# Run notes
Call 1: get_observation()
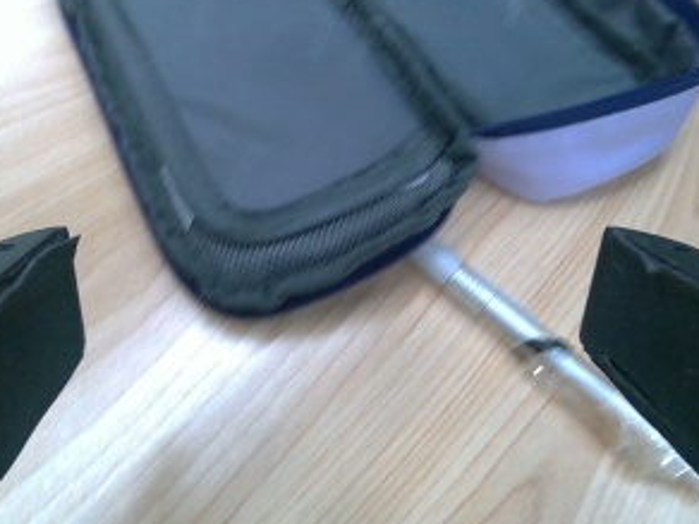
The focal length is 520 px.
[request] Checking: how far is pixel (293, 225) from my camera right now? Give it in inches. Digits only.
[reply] 6.3
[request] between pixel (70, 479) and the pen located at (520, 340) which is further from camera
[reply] pen located at (520, 340)
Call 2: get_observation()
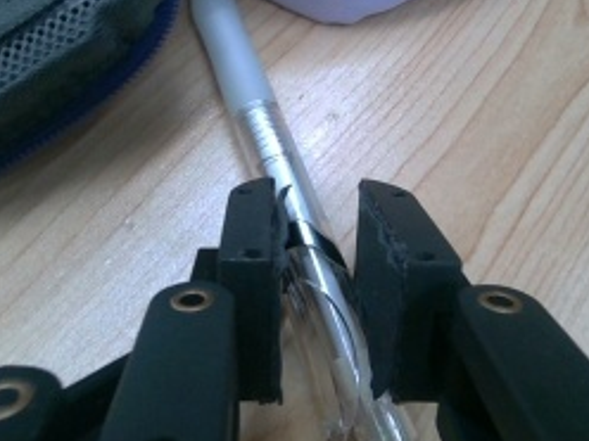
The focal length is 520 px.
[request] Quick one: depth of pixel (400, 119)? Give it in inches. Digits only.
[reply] 5.2
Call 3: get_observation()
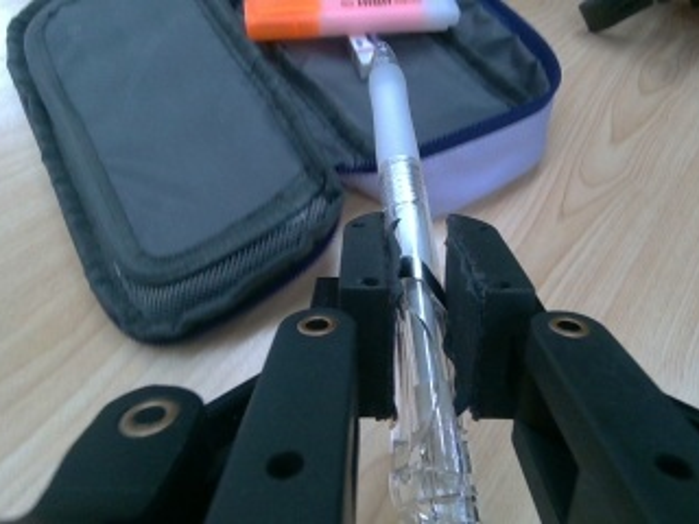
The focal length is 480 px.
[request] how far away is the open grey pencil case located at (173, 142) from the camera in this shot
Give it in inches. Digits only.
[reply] 8.4
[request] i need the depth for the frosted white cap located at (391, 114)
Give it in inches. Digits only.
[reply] 6.6
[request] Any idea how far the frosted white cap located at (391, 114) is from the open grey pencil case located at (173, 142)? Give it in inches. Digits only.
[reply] 4.1
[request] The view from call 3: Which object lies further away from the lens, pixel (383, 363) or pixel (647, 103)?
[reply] pixel (647, 103)
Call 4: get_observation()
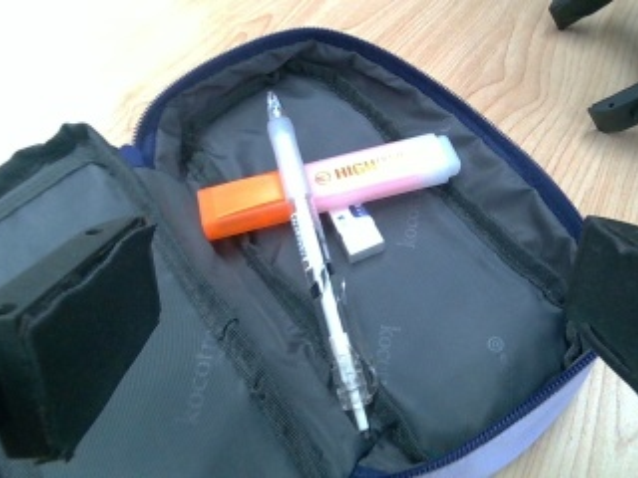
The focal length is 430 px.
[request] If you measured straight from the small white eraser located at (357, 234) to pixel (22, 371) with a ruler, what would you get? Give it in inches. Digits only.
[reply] 5.9
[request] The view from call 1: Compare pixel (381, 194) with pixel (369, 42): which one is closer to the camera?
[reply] pixel (381, 194)
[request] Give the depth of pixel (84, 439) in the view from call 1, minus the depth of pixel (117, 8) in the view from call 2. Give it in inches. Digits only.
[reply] 1.3
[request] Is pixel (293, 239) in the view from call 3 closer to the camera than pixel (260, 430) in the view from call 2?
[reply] No
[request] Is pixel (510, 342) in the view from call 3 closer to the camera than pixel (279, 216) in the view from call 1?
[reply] Yes
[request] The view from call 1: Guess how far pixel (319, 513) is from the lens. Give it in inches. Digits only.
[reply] 5.5
